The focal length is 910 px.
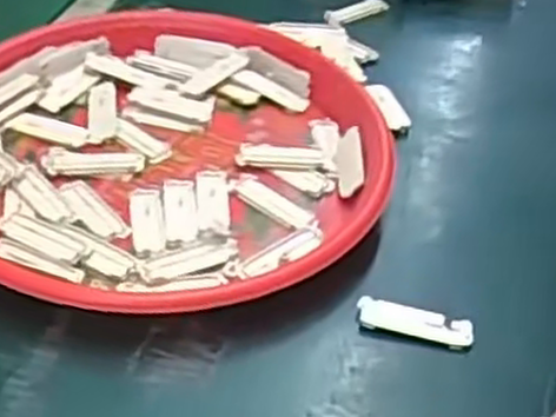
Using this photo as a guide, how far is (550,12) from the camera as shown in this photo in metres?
0.795

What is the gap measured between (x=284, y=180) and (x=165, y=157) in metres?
0.078

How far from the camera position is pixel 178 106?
609 mm

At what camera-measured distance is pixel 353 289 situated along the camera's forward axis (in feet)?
1.665

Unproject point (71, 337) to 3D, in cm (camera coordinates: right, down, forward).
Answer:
(-10.8, 6.8, 46.8)

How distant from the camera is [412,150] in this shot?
61.3cm

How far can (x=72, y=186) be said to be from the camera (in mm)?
545

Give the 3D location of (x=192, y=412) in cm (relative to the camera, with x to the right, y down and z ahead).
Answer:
(-4.2, 10.0, 44.1)

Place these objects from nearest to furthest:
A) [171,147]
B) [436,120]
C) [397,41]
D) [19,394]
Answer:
[19,394], [171,147], [436,120], [397,41]

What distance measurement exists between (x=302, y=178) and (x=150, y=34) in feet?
0.578

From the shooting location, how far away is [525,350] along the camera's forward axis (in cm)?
48.4

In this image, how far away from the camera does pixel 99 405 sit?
44.0 cm

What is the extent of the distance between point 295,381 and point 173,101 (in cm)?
23.5

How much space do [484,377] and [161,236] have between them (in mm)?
192

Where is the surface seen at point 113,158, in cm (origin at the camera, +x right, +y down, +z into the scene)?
(-10.4, -3.2, 56.7)

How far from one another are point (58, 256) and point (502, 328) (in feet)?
0.802

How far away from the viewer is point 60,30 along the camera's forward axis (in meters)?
0.637

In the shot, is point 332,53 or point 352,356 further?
point 332,53

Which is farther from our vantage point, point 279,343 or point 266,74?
point 266,74

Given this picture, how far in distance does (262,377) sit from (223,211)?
123 millimetres

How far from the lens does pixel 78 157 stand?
56.5 cm

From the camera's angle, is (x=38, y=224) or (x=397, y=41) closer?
(x=38, y=224)

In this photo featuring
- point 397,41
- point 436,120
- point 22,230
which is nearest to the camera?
point 22,230
